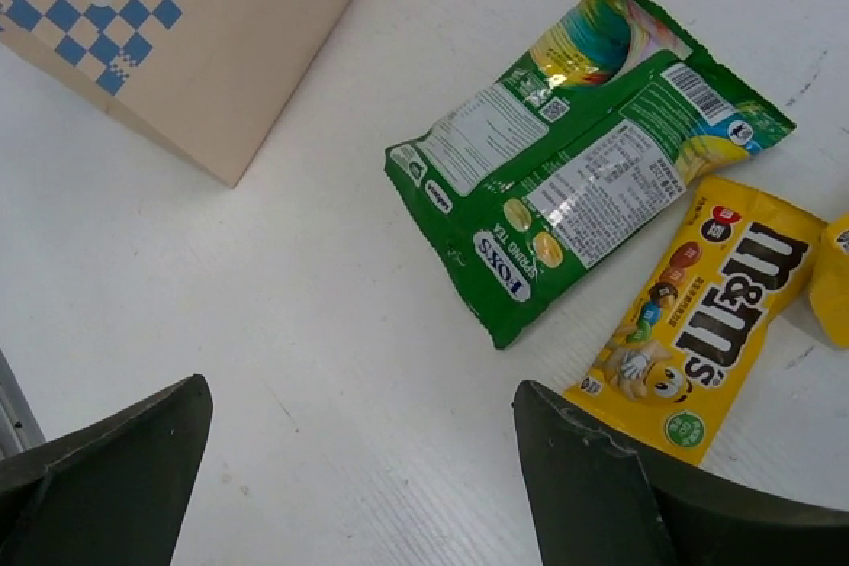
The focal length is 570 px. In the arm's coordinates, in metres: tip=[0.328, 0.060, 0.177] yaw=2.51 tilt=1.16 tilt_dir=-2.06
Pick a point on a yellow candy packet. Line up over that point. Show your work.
Yellow candy packet: at (666, 379)
Going straight down, the gripper lands at: (469, 437)
Gap right in the picture ≈ 0.094 m
Gap up in the picture ≈ 0.022 m
Picture right, in the arm's axes = (cos(yaw), sin(yaw)) = (cos(2.51), sin(2.51)) = (-0.807, 0.590)
Picture up, in the arm's axes = (-sin(yaw), cos(yaw)) = (-0.590, -0.807)
Move = gap right × picture right + gap up × picture up = 0.094 × (-0.807, 0.590) + 0.022 × (-0.590, -0.807) = (-0.089, 0.038) m
Target = tip + move = (0.328, 0.060) + (-0.089, 0.038) = (0.239, 0.098) m
Distance to move = √((-0.089)² + 0.038²) = 0.097 m
Lined up before moving (within 0.02 m)? 0.097 ≥ 0.02, so no
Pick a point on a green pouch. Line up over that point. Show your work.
Green pouch: at (540, 176)
Going straight down, the gripper lands at: (469, 437)
Gap right in the picture ≈ 0.046 m
Gap up in the picture ≈ 0.127 m
Picture right, in the arm's axes = (cos(yaw), sin(yaw)) = (cos(2.51), sin(2.51)) = (-0.807, 0.590)
Picture up, in the arm's axes = (-sin(yaw), cos(yaw)) = (-0.590, -0.807)
Move = gap right × picture right + gap up × picture up = 0.046 × (-0.807, 0.590) + 0.127 × (-0.590, -0.807) = (-0.112, -0.075) m
Target = tip + move = (0.328, 0.060) + (-0.112, -0.075) = (0.216, -0.015) m
Distance to move = √((-0.112)² + (-0.075)²) = 0.135 m
Lined up before moving (within 0.02 m)? 0.135 ≥ 0.02, so no
